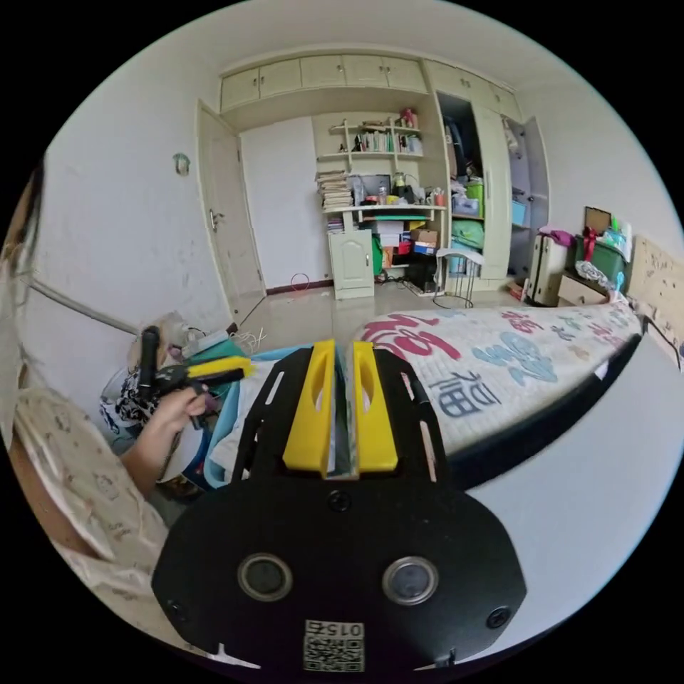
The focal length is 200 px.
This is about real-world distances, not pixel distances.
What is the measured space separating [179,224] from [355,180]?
7.632 ft

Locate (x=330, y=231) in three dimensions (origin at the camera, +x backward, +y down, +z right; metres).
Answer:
(-2.508, -1.642, -0.159)

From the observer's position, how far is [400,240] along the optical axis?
277.4 centimetres

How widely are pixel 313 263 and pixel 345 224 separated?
109.1 centimetres

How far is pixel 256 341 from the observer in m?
2.27

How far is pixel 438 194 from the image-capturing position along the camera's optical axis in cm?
208.6

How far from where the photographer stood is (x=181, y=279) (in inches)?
57.24

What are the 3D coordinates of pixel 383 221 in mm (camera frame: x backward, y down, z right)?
(-2561, -1878, 603)

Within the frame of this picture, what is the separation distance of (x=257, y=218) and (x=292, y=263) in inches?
39.35

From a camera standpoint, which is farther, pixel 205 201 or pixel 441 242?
pixel 441 242

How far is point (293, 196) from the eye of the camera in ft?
8.56

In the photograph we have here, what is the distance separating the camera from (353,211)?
2338 millimetres

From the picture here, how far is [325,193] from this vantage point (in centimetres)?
216.8

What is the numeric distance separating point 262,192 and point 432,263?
2856mm

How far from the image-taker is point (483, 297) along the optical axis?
250.8 centimetres

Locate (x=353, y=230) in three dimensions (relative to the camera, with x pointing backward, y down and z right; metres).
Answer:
(-2.424, -1.599, 0.142)

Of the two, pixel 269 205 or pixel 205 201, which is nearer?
pixel 205 201

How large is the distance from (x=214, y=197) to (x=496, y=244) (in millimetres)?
3934

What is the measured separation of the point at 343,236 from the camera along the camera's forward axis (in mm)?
2411

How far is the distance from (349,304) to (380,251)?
3.065ft
